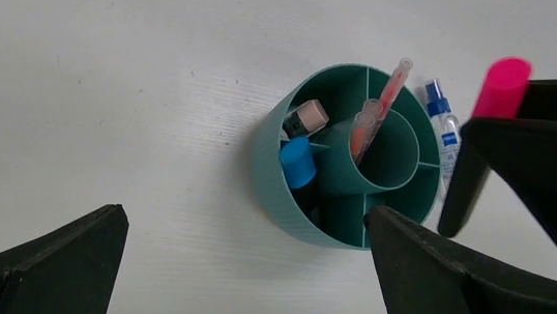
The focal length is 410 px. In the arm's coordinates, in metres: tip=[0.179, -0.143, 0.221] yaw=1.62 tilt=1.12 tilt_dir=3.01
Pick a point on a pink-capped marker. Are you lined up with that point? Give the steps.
Pink-capped marker: at (508, 76)
Going straight down, the gripper lands at: (170, 234)
Gap right in the image ≈ 0.100 m
Gap up in the image ≈ 0.053 m
Image right, in the arm's axes = (cos(yaw), sin(yaw)) = (cos(1.62), sin(1.62)) = (-0.049, 0.999)
Image up, in the arm's axes = (-sin(yaw), cos(yaw)) = (-0.999, -0.049)
Move = gap right * image right + gap up * image up = 0.100 * (-0.049, 0.999) + 0.053 * (-0.999, -0.049) = (-0.058, 0.097) m
Goal = tip + move = (0.179, -0.143) + (-0.058, 0.097) = (0.121, -0.046) m
Distance to move = sqrt((-0.058)^2 + 0.097^2) = 0.113 m
Lined up (within 0.02 m)? 0.113 >= 0.02, so no
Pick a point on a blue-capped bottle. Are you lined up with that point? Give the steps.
Blue-capped bottle: at (446, 124)
Going straight down, the gripper lands at: (170, 234)
Gap right in the image ≈ 0.288 m
Gap up in the image ≈ 0.117 m
Image right, in the arm's axes = (cos(yaw), sin(yaw)) = (cos(1.62), sin(1.62)) = (-0.049, 0.999)
Image up, in the arm's axes = (-sin(yaw), cos(yaw)) = (-0.999, -0.049)
Move = gap right * image right + gap up * image up = 0.288 * (-0.049, 0.999) + 0.117 * (-0.999, -0.049) = (-0.131, 0.282) m
Goal = tip + move = (0.179, -0.143) + (-0.131, 0.282) = (0.048, 0.139) m
Distance to move = sqrt((-0.131)^2 + 0.282^2) = 0.311 m
Lined up (within 0.02 m)? 0.311 >= 0.02, so no
